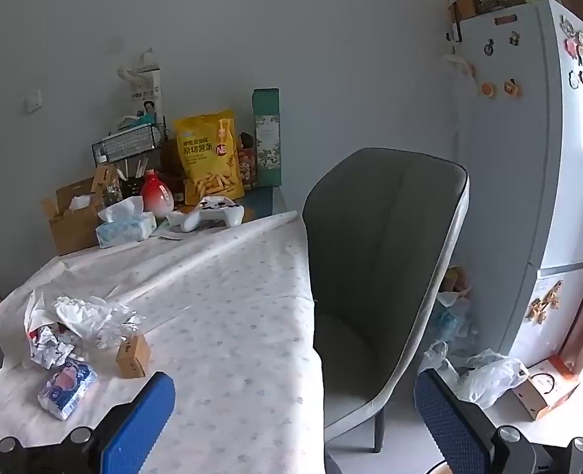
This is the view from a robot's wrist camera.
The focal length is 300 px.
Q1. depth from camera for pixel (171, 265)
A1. The camera is 20.0 in from pixel (171, 265).

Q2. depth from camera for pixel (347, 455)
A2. The camera is 31.0 in from pixel (347, 455).

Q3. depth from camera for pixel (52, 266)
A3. The camera is 21.8 in from pixel (52, 266).

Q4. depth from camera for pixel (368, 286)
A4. The camera is 29.2 in from pixel (368, 286).

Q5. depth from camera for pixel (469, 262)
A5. The camera is 42.8 in from pixel (469, 262).

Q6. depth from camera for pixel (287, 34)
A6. The camera is 37.2 in from pixel (287, 34).

